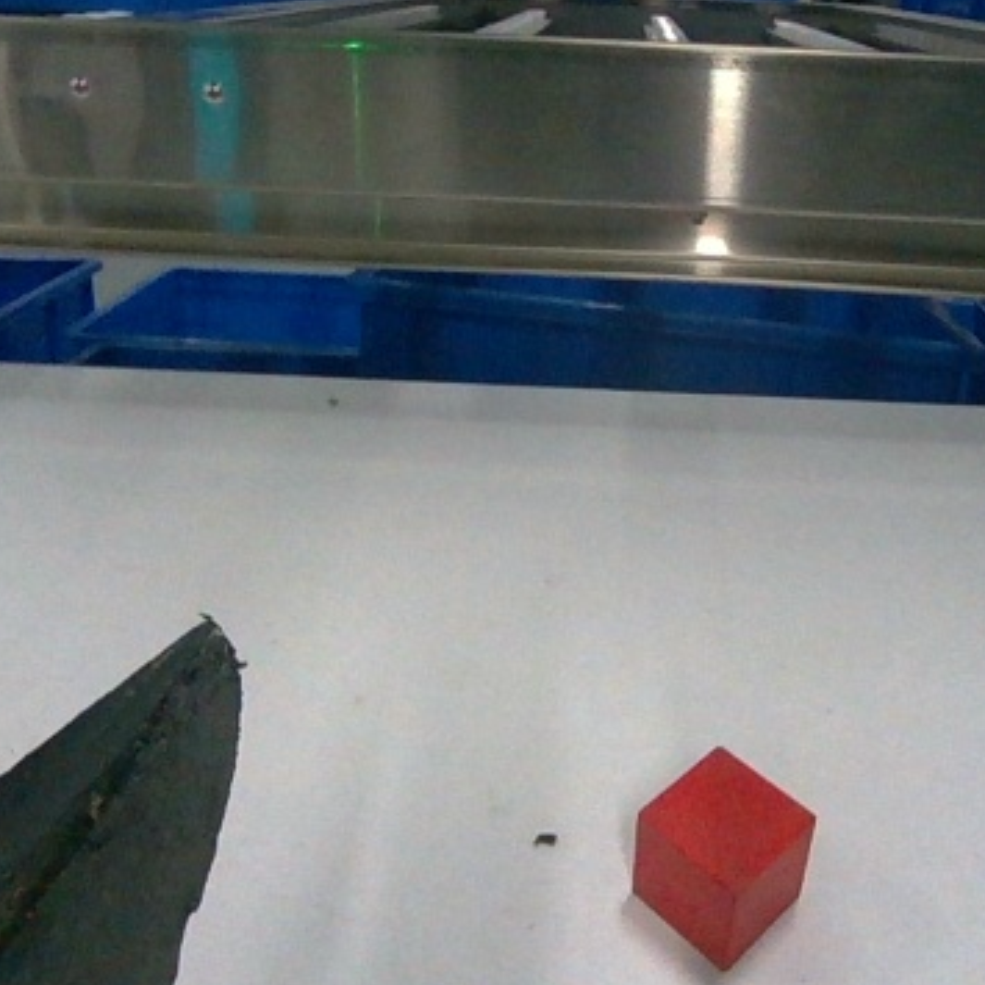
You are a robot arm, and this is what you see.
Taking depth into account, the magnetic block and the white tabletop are 19cm apart.
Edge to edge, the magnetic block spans 4cm.
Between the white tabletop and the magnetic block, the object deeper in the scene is the white tabletop.
